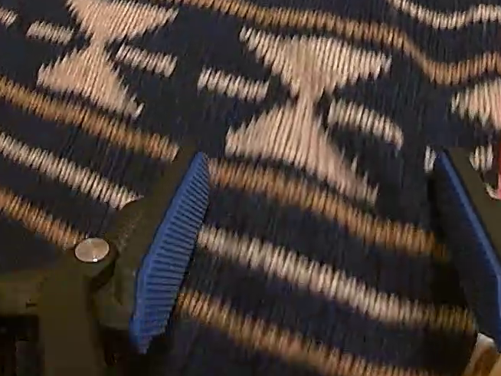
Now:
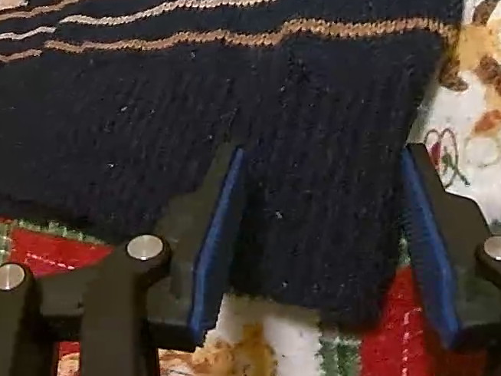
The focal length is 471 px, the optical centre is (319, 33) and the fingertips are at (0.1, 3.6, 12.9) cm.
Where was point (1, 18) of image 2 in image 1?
out of view
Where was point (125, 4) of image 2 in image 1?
[9, 118]
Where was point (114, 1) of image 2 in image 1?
out of view
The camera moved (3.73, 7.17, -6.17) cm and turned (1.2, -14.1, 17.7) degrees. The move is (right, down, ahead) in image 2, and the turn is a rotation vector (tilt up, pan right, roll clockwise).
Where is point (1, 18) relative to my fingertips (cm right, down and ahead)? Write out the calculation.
In image 1: out of view, so can't triangulate
Depth ≈ 25.8 cm
Right of the camera ≈ -20.8 cm
Down from the camera ≈ -1.0 cm
Offset = (right, down, depth) − fingertips = (-20.8, -1.0, 25.8) − (0.1, 3.6, 12.9) = (-20.9, -4.6, 12.9) cm
Between the fingers? no
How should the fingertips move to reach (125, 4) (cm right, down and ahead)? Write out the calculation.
In image 1: (9, 118)
Lens distortion: too large to triangulate
Depth ≈ 21.0 cm
Right of the camera ≈ -9.2 cm
Down from the camera ≈ -1.4 cm
Offset = (right, down, depth) − fingertips = (-9.2, -1.4, 21.0) − (0.1, 3.6, 12.9) = (-9.3, -5.0, 8.1) cm
Between the fingers? no
